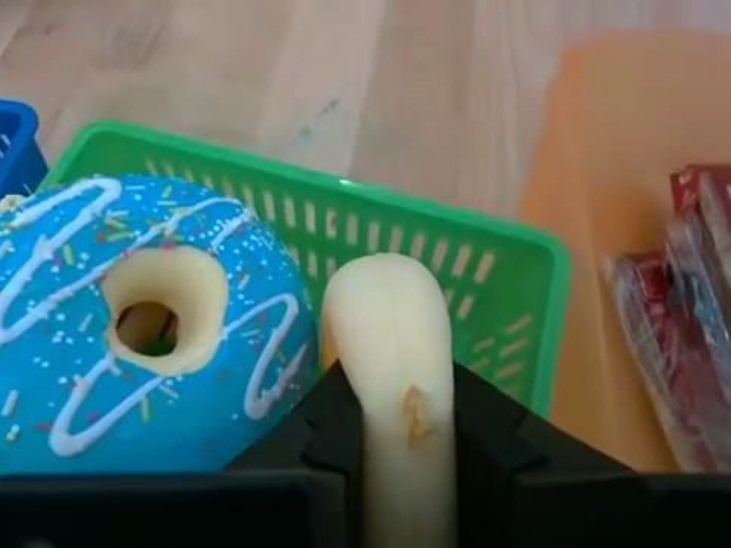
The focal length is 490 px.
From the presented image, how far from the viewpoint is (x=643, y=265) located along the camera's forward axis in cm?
18.3

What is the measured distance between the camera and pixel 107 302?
0.105m

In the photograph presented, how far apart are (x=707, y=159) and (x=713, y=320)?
63 mm

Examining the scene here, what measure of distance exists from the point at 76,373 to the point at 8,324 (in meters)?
0.017

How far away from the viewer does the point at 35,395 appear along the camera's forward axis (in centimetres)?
9.0

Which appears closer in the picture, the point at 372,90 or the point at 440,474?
the point at 440,474

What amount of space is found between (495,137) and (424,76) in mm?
48

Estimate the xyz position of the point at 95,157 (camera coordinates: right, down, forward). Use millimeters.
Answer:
(-85, -37, 151)

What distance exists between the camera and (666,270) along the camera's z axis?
0.584 feet

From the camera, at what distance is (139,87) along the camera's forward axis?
0.776 feet

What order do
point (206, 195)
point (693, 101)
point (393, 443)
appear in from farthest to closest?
point (693, 101) → point (206, 195) → point (393, 443)

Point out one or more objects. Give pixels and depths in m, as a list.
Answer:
- blue doughnut (119,329): 0.108 m
- pale banana (387,399): 0.077 m
- green basket (500,282): 0.149 m

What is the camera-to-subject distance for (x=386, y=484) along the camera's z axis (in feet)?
0.243

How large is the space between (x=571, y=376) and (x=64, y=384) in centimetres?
16.0

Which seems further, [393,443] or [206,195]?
[206,195]

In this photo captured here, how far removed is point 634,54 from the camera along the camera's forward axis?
0.164 meters

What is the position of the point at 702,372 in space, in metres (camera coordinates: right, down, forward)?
(0.105, 0.031, 0.156)

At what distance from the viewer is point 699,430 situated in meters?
0.152
